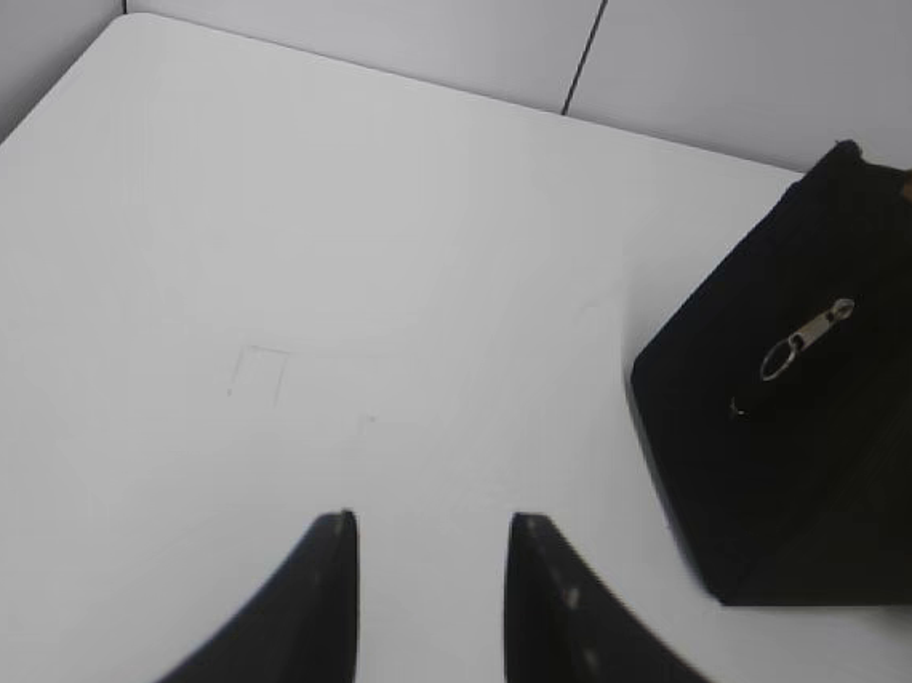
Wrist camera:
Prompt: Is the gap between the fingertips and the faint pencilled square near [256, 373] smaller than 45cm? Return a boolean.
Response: true

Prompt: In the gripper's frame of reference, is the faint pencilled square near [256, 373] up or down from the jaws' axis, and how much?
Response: down: 8.0cm

